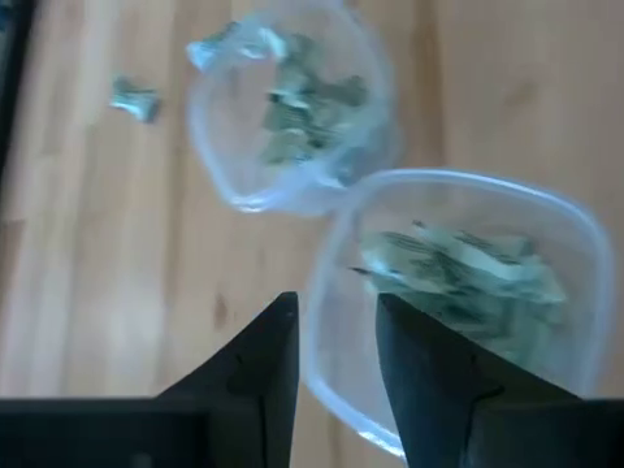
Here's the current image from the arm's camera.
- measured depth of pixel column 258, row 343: 3.0 inches
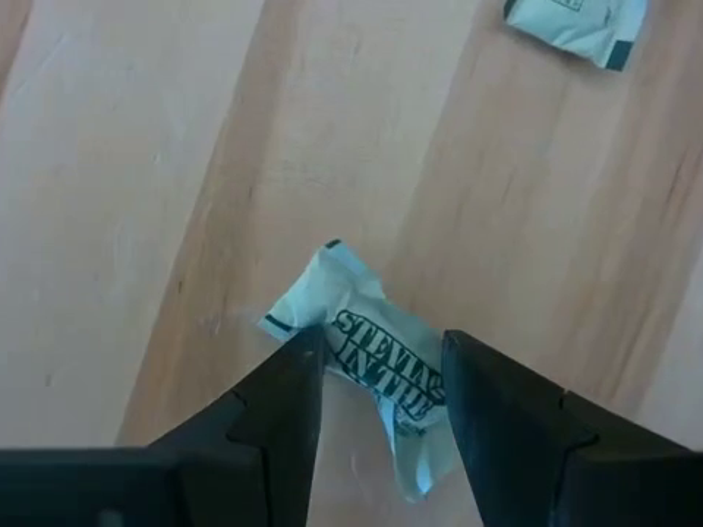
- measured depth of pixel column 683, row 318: 4.9 inches
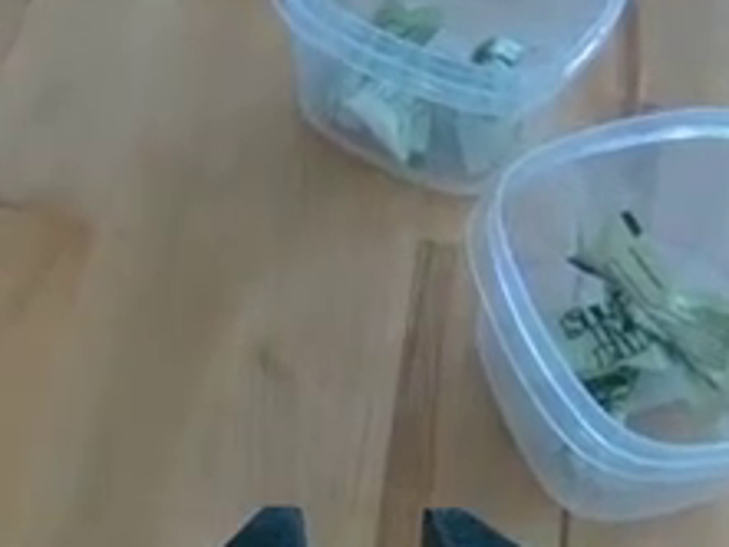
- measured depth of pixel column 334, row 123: 12.3 inches
